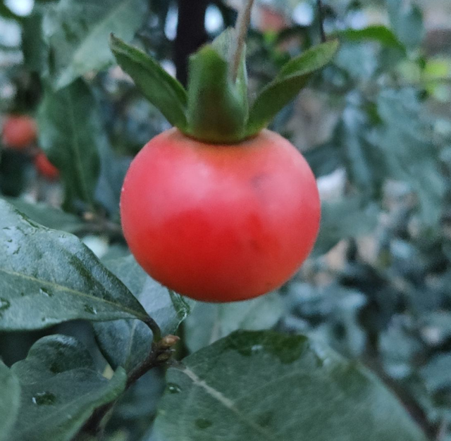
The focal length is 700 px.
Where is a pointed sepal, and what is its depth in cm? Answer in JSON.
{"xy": [287, 85], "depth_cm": 7.7}
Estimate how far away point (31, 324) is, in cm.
7.9
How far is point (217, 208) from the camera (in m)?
0.074
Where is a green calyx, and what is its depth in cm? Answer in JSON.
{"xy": [218, 88], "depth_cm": 7.5}
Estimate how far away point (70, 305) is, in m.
0.084
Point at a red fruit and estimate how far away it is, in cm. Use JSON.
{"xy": [220, 214], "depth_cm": 7.4}
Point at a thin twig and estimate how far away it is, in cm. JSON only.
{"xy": [134, 375], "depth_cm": 9.0}
